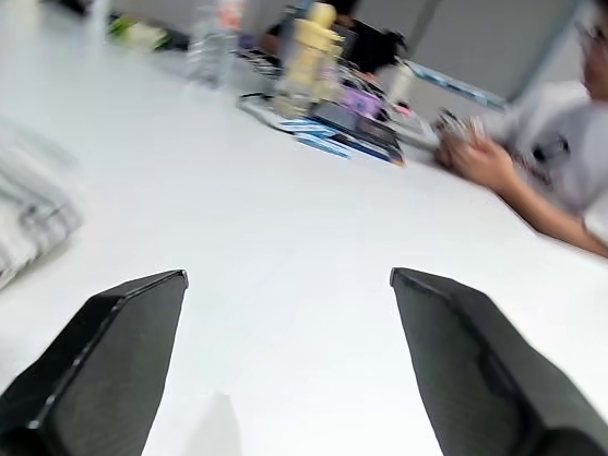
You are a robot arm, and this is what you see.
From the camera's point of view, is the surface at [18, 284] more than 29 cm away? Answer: Nope
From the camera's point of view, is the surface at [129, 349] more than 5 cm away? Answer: Yep
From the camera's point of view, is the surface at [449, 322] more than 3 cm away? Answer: Yep
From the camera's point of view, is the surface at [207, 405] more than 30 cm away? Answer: Nope
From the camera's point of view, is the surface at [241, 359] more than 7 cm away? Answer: Yep
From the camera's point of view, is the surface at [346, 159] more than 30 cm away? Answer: Yep
